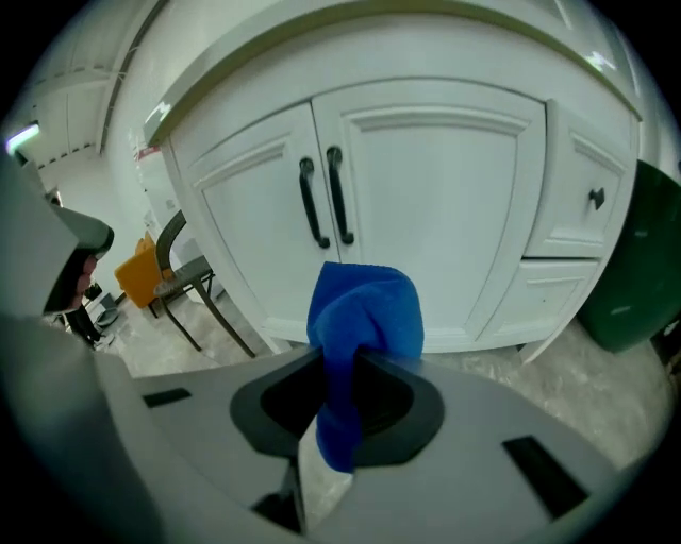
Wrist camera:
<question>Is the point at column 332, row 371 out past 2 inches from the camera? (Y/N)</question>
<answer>Y.</answer>
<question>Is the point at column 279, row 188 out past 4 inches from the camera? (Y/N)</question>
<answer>Y.</answer>
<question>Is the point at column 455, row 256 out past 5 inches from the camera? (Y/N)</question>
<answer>Y.</answer>
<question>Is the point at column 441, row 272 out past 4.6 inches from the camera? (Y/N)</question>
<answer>Y.</answer>
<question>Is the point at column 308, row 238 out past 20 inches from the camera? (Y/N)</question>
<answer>N.</answer>
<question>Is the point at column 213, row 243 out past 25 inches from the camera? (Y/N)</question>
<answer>N.</answer>
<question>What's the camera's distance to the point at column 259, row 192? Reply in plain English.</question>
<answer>The distance from the camera to the point at column 259, row 192 is 8.6 inches.</answer>
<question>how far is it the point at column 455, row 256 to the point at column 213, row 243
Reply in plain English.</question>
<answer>distance from the point at column 455, row 256 to the point at column 213, row 243 is roughly 18.5 inches</answer>
